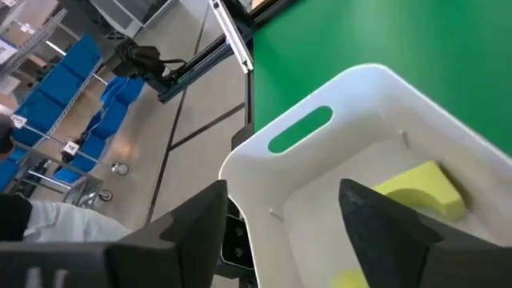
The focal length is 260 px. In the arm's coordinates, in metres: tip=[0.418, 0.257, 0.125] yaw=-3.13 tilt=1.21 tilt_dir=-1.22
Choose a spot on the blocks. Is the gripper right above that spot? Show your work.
Blocks: pixel (420, 192)
Where the gripper would land: (382, 256)
Offset right in the image: about 0.039 m
Offset up in the image: about 0.024 m
Image right, in the arm's axes = (cos(yaw), sin(yaw)) = (cos(-3.13), sin(-3.13)) = (-1.000, -0.012)
Image up, in the arm's axes = (-sin(yaw), cos(yaw)) = (0.012, -1.000)
Move = offset right * image right + offset up * image up = 0.039 * (-1.000, -0.012) + 0.024 * (0.012, -1.000) = (-0.039, -0.024) m
Target = tip + move = (0.418, 0.257) + (-0.039, -0.024) = (0.379, 0.233) m
Length of the move = sqrt((-0.039)^2 + (-0.024)^2) = 0.046 m
Lined up (within 0.02 m)? 0.046 >= 0.02, so no
